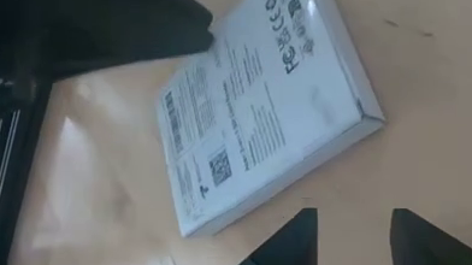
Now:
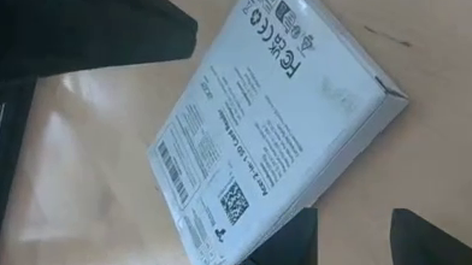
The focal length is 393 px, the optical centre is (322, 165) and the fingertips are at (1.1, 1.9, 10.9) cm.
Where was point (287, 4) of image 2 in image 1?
[299, 0]
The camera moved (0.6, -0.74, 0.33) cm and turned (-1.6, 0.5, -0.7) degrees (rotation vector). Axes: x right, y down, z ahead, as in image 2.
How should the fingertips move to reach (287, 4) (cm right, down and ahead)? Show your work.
Same point in image 1: (299, 0)
Lens distortion: small, but the point shifts too little to triangulate reliably
Estimated depth ~ 14.7 cm
Right of the camera = (x - centre x) * depth / focal length = (287 - 322) * 14.7 / 393 = -1.3 cm
Down from the camera = (y - centre y) * depth / focal length = (4 - 165) * 14.7 / 393 = -6.0 cm
From the fingertips = (right, down, depth) - fingertips = (-1.3, -6.0, 14.7) - (1.1, 1.9, 10.9) = (-2.4, -7.9, 3.8) cm
If I closed now, would that point be between the fingertips? no
